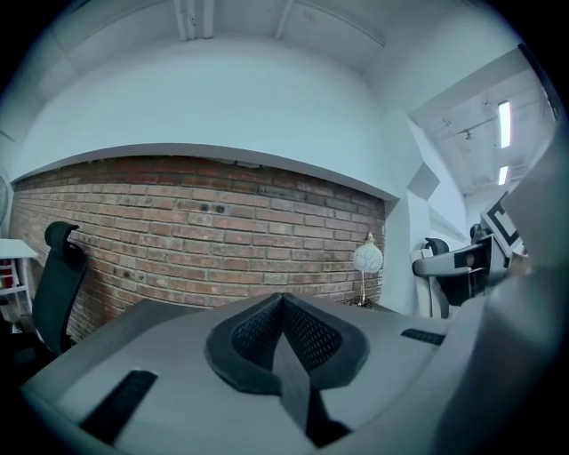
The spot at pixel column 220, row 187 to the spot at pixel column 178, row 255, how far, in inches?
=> 13.8 in
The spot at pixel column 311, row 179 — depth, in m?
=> 0.678 m
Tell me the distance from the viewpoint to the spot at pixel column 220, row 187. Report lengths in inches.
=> 21.9 in
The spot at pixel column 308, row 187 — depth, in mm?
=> 669 mm
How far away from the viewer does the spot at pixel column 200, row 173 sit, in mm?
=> 532 mm
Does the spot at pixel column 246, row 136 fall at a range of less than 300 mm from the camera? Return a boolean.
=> false
